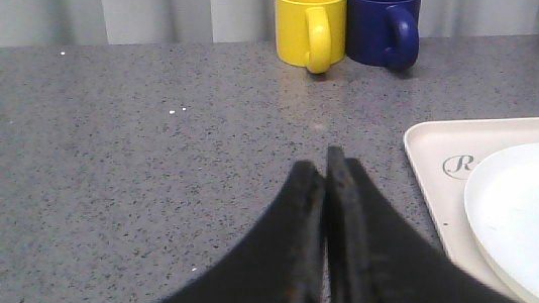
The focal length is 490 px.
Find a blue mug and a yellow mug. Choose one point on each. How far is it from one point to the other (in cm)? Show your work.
Blue mug: at (382, 35), depth ≈ 58.3 cm
Yellow mug: at (310, 8), depth ≈ 56.4 cm
Difference in the image plane ≈ 8.9 cm
Depth difference = 58.3 - 56.4 = 1.9 cm
Straight-line distance = √(difference in the image plane² + depth difference²) = √(8.9² + 1.9²) = 9.1 cm
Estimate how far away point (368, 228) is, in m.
0.084
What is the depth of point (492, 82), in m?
0.568
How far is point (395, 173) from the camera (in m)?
0.415
